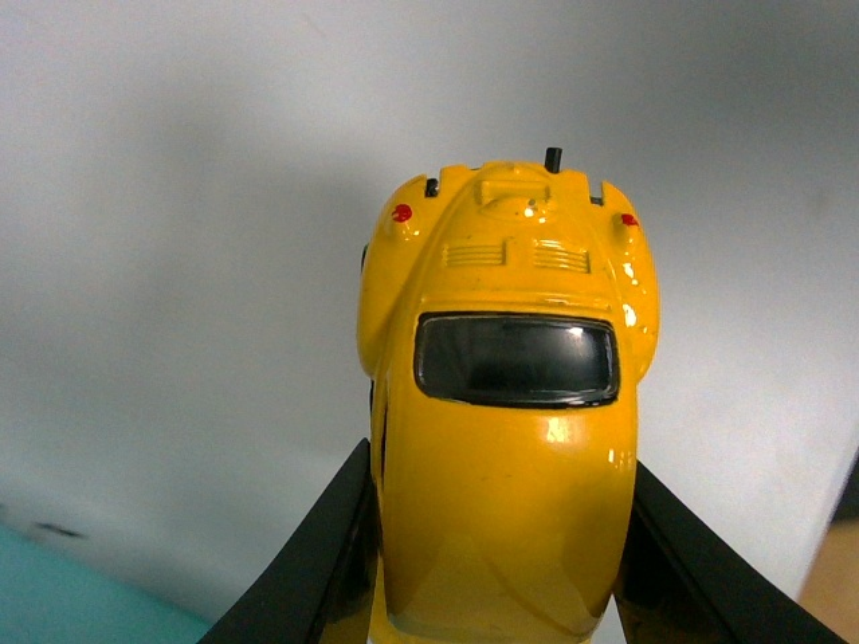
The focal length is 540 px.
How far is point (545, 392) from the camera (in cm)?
6.9
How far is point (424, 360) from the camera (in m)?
0.070
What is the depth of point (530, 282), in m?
0.070
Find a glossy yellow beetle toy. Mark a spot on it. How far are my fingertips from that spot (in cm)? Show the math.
Where the fingertips would meet: pixel (476, 442), depth ≈ 10.2 cm
Glossy yellow beetle toy: pixel (505, 443), depth ≈ 6.8 cm
Forward = object depth − fingertip depth = 6.8 − 10.2 = -3.4 cm
Right of the fingertips ≈ 0.1 cm
Down from the fingertips ≈ -0.7 cm
Straight-line distance = √(forward² + right² + down²) = √((-3.4)² + 0.1² + (-0.7)²) = 3.5 cm
